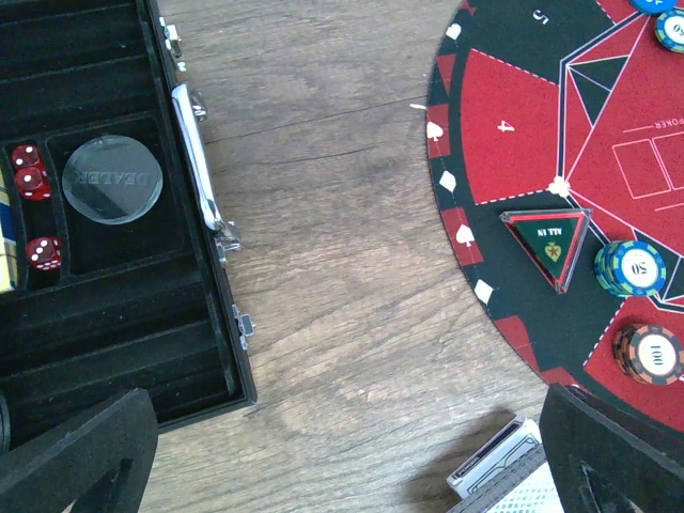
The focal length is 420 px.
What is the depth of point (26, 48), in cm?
28.4
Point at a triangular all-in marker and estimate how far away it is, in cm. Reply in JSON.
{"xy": [549, 235], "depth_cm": 30.3}
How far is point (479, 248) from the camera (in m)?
0.300
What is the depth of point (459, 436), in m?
0.272
